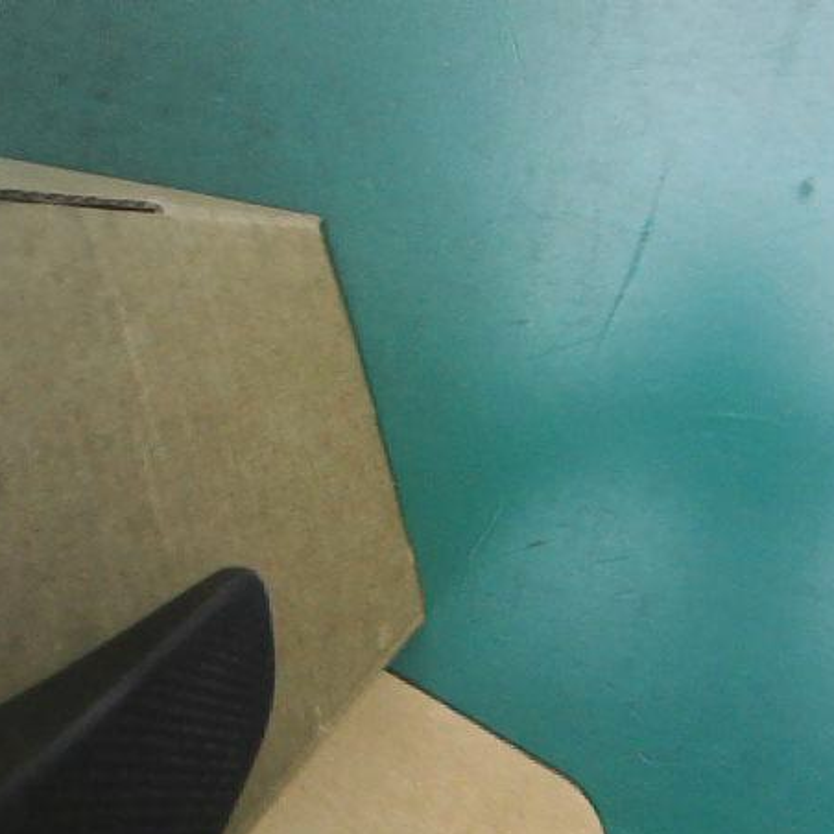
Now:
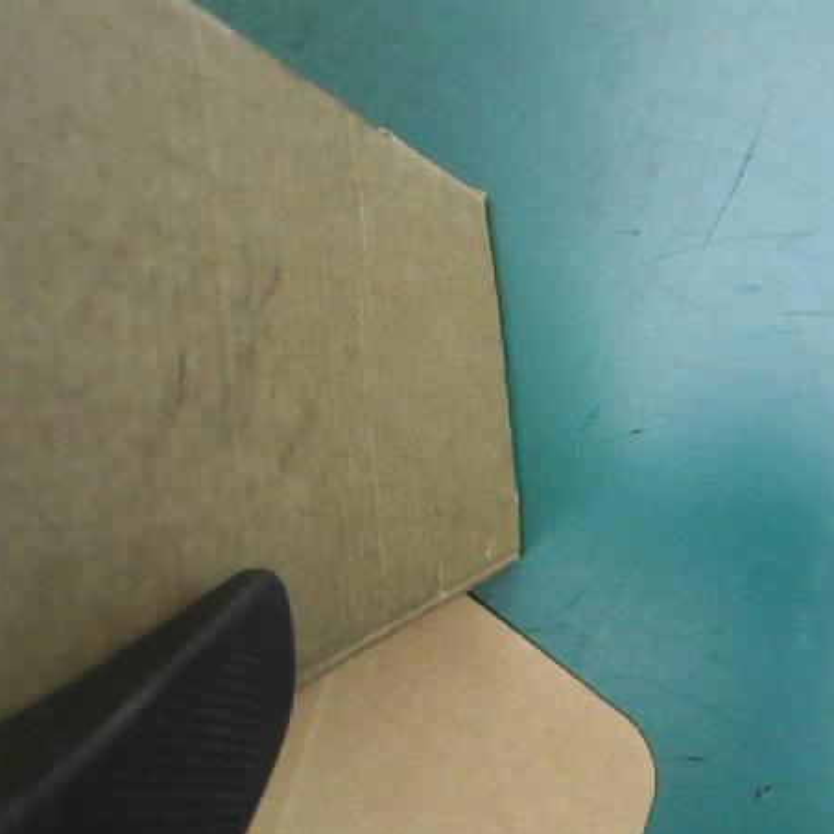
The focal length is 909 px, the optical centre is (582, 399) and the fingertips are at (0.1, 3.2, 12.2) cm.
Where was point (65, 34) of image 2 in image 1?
out of view
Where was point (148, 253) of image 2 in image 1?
out of view
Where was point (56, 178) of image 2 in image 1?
out of view
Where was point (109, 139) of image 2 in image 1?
out of view
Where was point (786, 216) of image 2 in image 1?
[692, 304]
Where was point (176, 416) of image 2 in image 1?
out of view
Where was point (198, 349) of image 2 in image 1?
out of view
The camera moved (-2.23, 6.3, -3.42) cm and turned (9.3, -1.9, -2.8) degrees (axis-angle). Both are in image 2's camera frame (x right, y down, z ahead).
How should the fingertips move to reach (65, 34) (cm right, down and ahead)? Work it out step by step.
Same point in image 1: out of view, so can't triangulate
Depth by eye ≈ 10.5 cm
Right of the camera = (x − centre x) × depth / focal length = (65 − 582) × 10.5 / 909 = -6.0 cm
Down from the camera = (y − centre y) × depth / focal length = (34 − 399) × 10.5 / 909 = -4.2 cm
From the fingertips = (right, down, depth) − fingertips = (-6.0, -4.2, 10.5) − (0.1, 3.2, 12.2) = (-6.1, -7.4, -1.7) cm
Between the fingers? no
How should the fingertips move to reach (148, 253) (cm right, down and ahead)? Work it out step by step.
Same point in image 1: out of view, so can't triangulate
Depth by eye ≈ 11.7 cm
Right of the camera = (x − centre x) × depth / focal length = (148 − 582) × 11.7 / 909 = -5.6 cm
Down from the camera = (y − centre y) × depth / focal length = (253 − 399) × 11.7 / 909 = -1.9 cm
From the fingertips = (right, down, depth) − fingertips = (-5.6, -1.9, 11.7) − (0.1, 3.2, 12.2) = (-5.7, -5.1, -0.5) cm
Between the fingers? no
